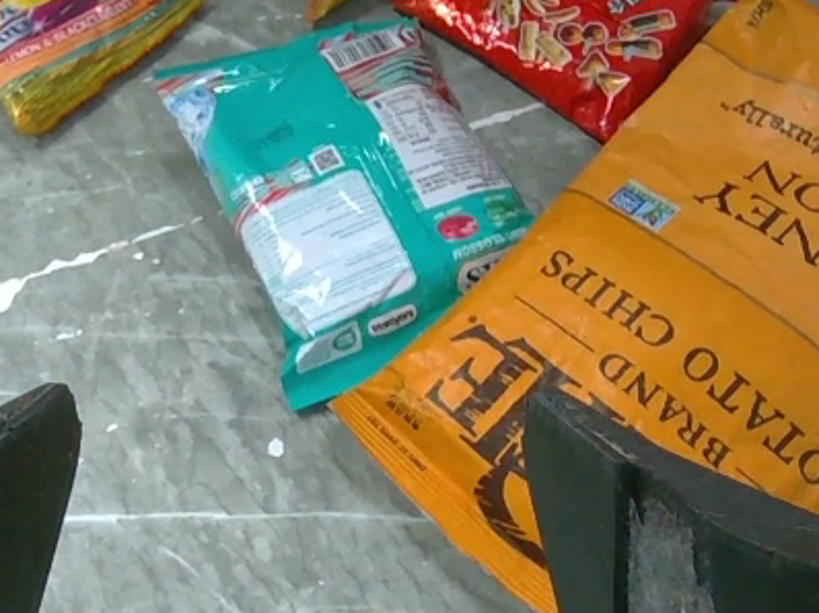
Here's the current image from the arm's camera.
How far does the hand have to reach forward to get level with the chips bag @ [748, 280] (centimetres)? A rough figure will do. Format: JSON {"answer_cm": 12}
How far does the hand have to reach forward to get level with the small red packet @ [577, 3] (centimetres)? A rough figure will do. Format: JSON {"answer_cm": 28}
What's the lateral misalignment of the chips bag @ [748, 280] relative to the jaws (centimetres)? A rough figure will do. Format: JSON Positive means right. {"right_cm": 16}
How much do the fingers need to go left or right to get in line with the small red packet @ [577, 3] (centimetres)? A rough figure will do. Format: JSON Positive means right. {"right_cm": 12}
